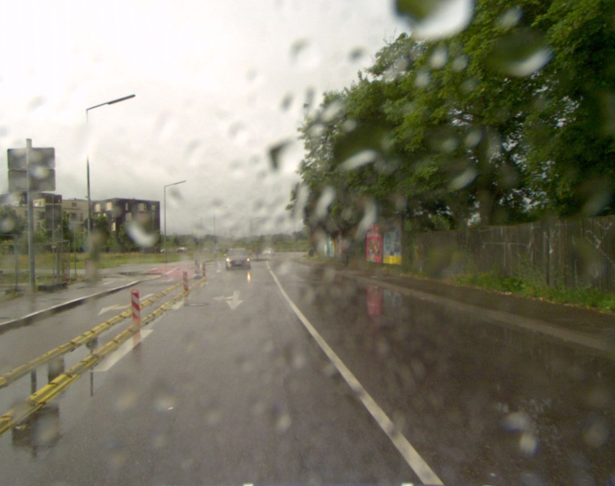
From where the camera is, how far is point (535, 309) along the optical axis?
1129 centimetres

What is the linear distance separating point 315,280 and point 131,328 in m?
12.8

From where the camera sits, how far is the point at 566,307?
11205 mm

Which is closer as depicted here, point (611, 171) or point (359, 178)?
point (611, 171)

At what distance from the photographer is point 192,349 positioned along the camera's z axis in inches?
301

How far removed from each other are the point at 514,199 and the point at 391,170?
181 inches

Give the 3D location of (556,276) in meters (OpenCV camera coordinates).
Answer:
(5.89, 0.82, 12.23)

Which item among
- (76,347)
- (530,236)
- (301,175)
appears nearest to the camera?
(76,347)

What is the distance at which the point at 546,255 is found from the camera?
13.2 metres

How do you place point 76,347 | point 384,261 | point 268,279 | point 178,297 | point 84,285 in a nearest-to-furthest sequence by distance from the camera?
point 76,347 < point 178,297 < point 84,285 < point 268,279 < point 384,261

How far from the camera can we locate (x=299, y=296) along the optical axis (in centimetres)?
1513

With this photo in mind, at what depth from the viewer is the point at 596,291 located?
37.7ft

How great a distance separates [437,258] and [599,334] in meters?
11.9

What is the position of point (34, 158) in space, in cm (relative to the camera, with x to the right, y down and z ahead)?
(-917, -284, 1475)

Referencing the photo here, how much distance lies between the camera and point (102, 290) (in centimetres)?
1744

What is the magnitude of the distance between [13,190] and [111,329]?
861cm

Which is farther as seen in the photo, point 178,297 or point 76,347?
point 178,297

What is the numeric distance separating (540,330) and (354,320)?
3.51m

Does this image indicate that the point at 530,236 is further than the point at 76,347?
Yes

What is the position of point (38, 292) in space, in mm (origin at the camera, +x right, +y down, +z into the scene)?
(-9587, 1742, 15584)

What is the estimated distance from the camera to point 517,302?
12702 mm

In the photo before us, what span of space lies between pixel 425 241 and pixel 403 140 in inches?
253

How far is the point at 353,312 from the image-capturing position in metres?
11.6
